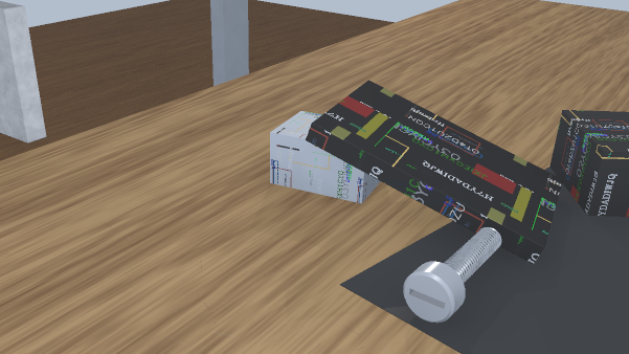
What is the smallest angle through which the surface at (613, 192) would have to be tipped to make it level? Approximately 90 deg
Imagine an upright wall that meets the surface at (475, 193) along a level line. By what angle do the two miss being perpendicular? Approximately 18 deg
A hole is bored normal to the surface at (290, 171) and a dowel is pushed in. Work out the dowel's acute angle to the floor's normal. Approximately 90 deg
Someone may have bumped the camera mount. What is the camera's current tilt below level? Approximately 25 deg
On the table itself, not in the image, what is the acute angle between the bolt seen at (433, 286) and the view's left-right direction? Approximately 54 deg
